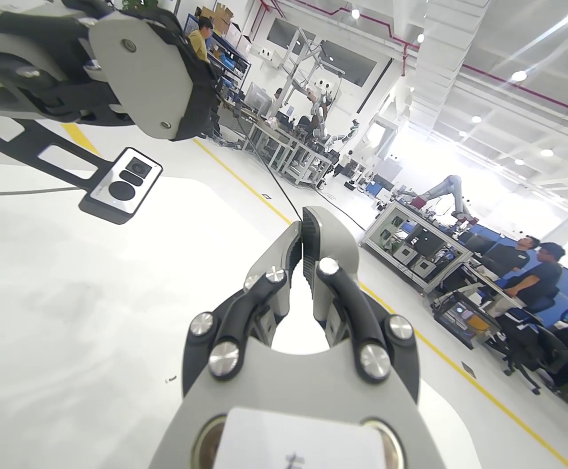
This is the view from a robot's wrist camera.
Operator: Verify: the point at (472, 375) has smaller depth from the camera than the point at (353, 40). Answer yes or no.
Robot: yes
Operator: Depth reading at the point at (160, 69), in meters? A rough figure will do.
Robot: 0.1
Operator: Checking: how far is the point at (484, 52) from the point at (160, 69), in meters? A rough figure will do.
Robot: 6.3
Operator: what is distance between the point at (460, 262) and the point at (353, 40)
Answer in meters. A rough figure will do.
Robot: 6.1
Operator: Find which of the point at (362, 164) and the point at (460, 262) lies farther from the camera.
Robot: point at (362, 164)
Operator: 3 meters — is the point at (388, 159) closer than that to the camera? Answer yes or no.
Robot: no
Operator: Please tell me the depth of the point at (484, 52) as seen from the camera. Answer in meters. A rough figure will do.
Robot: 3.9
